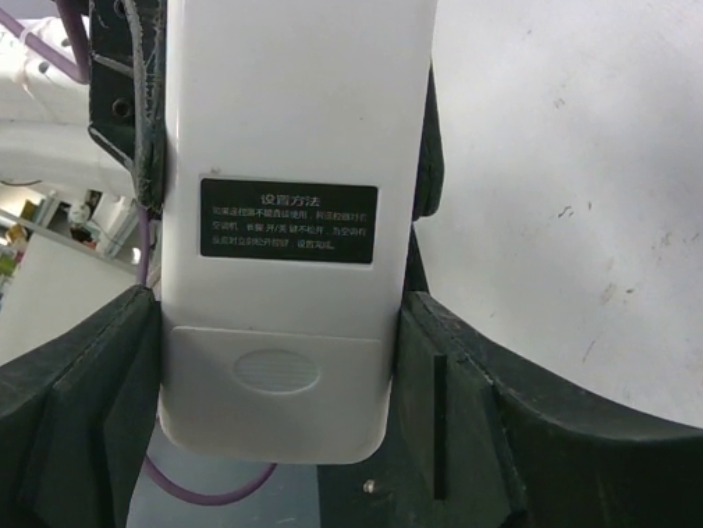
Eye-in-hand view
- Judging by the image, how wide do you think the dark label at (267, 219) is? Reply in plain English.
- Around 16 millimetres, I'd say.
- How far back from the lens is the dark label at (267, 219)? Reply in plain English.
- Depth: 125 millimetres.
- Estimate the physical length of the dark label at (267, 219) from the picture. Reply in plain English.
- Around 36 millimetres long.
